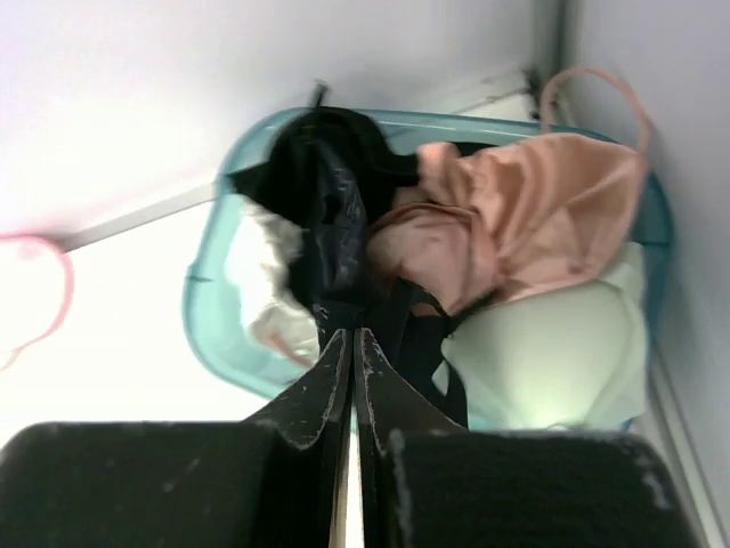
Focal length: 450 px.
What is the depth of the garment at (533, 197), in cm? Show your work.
True size: about 20.0 cm
Endpoints: (386, 276), (647, 138)
Size in the image = sqrt((647 - 386)^2 + (276 - 138)^2) = 295 px
Distance = focal length * true size / size in the image = 450 * 20.0 / 295 = 30.5 cm
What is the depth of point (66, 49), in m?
0.334
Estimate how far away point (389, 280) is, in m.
0.355
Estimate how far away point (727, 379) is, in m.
0.269
